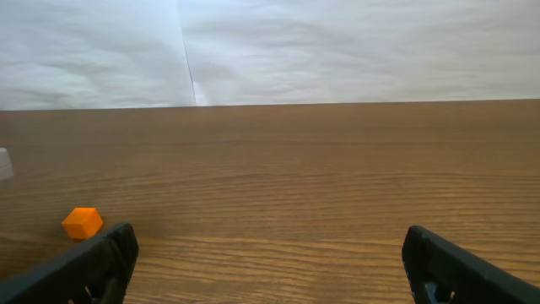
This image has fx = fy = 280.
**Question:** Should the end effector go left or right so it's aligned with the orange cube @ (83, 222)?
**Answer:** Left

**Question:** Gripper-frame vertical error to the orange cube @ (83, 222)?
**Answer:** 0.146 m down

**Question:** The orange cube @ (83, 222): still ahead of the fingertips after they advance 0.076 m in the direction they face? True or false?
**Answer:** True

